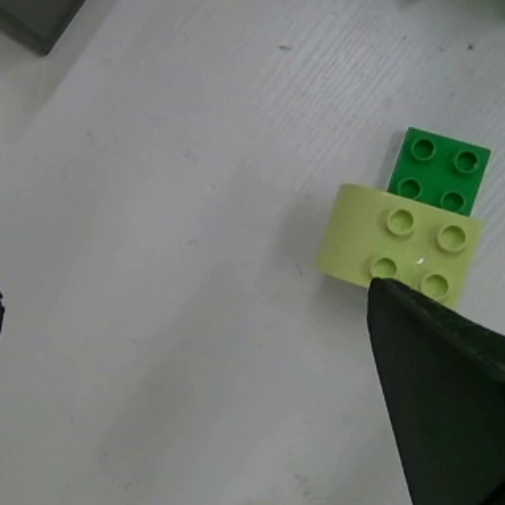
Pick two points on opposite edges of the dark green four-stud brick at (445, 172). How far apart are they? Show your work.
True size ≈ 3.1 cm
Endpoints: (397, 158), (479, 183)
Size in the image = sqrt((479 - 397)^2 + (183 - 158)^2) = 86 px
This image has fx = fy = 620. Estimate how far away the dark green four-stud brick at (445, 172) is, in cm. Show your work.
Distance from the camera = focal length * true size / size in the image = 620 * 3.1 / 86 = 22.3 cm
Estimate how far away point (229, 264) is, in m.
0.26
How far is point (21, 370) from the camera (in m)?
0.28
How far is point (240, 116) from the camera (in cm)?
26.1
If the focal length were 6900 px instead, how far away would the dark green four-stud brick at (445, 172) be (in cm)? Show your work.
Distance from the camera = focal length * true size / size in the image = 6900 * 3.1 / 86 = 248.7 cm
